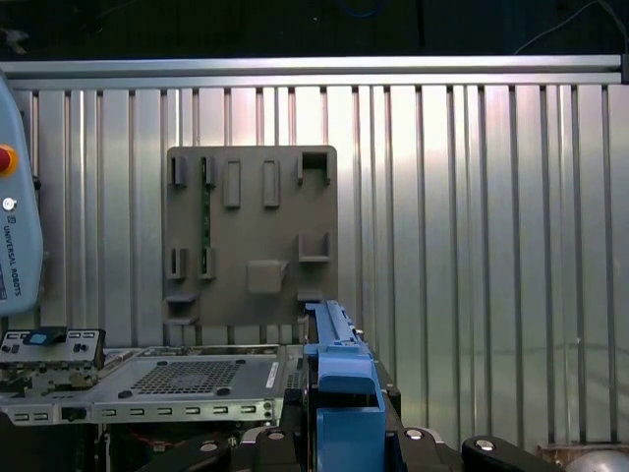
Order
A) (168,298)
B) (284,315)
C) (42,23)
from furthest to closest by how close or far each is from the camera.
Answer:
(42,23) → (284,315) → (168,298)

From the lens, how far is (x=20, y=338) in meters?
0.34

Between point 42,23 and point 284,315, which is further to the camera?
point 42,23

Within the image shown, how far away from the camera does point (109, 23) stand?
1.32m

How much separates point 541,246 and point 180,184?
44.9 centimetres

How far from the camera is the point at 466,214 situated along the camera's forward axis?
484mm

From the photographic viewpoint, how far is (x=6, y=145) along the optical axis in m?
0.43

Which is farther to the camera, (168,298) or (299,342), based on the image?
(299,342)

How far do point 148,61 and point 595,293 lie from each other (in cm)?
63.0

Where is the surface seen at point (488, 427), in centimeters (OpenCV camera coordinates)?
(21.7, 23.2, 48.0)

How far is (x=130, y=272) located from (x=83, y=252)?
0.210 feet

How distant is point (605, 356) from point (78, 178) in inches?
27.39

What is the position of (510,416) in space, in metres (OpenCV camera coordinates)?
(0.244, 0.219, 0.481)

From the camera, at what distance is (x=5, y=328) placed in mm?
472

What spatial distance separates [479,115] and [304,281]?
0.30m

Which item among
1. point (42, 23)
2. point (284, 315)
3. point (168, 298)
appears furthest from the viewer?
point (42, 23)

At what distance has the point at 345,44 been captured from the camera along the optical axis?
1328 millimetres

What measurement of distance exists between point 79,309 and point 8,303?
7.0 centimetres

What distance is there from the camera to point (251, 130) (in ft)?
1.57

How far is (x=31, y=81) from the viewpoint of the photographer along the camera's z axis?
1.562 ft

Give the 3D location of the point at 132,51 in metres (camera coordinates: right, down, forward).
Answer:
(-0.626, -0.648, 1.318)

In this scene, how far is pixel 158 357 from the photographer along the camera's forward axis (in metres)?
0.42

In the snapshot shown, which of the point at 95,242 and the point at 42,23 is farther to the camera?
the point at 42,23
